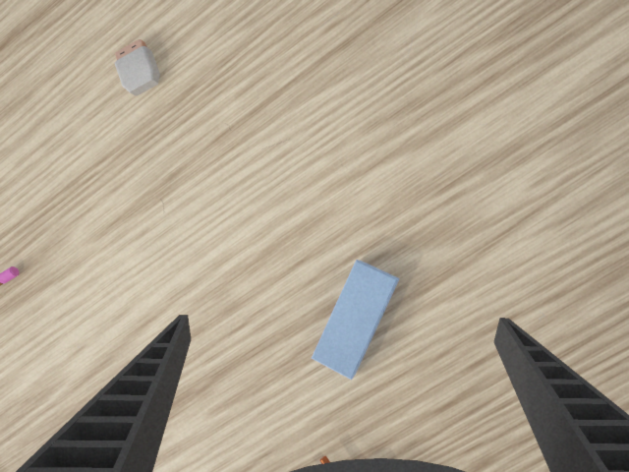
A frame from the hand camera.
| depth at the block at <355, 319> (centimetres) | 25.7 |
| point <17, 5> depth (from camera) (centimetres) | 34.7 |
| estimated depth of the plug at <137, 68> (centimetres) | 30.6 |
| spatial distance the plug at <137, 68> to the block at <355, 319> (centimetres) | 21.1 |
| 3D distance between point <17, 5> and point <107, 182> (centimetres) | 15.7 |
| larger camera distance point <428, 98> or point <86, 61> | point <86, 61> |
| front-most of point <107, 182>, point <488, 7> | point <488, 7> |
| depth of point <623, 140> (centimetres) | 24.4 |
